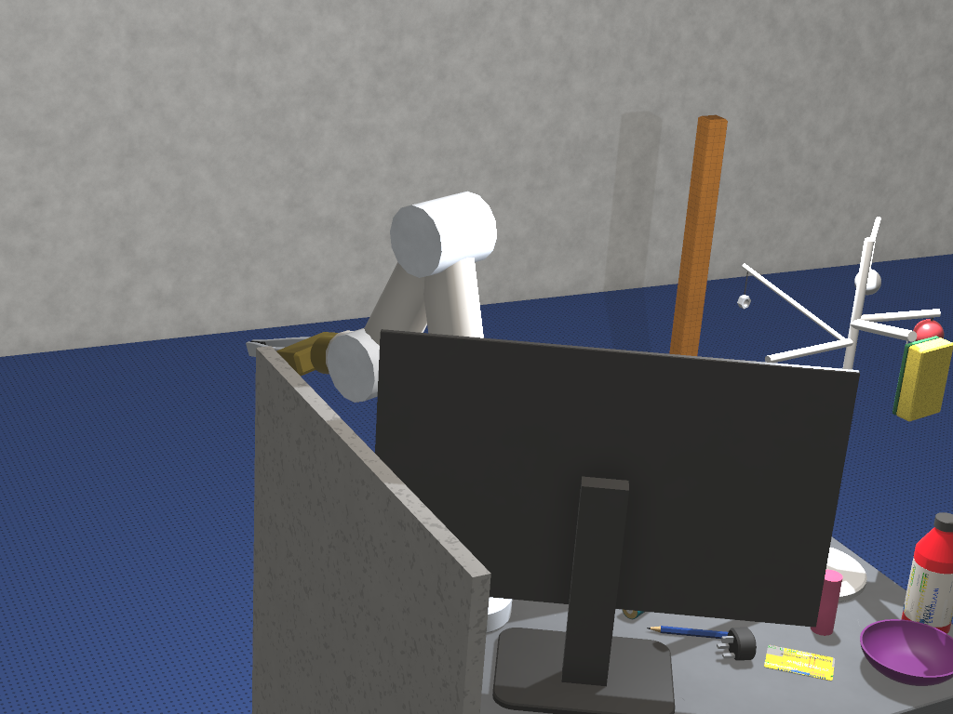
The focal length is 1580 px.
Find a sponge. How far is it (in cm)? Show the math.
Pixel: (922, 378)
Edges: (914, 419), (930, 337)
Span in pixels = √((930 − 914)² + (419 − 337)²) = 84 px
Actual span ≈ 10.5 cm
Distance = focal length × actual span / span in pixels = 1580 × 10.5 / 84 = 197.5 cm
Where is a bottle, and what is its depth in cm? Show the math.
Pixel: (932, 577)
Edges: (926, 622), (946, 513)
Span in pixels = √((946 − 926)² + (622 − 513)²) = 111 px
Actual span ≈ 15.1 cm
Distance = focal length × actual span / span in pixels = 1580 × 15.1 / 111 = 214.9 cm
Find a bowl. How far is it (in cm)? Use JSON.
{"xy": [908, 652], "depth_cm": 205.2}
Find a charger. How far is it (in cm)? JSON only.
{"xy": [739, 644], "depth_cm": 199.9}
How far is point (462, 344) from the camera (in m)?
1.796
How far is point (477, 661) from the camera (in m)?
1.565
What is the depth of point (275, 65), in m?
4.505
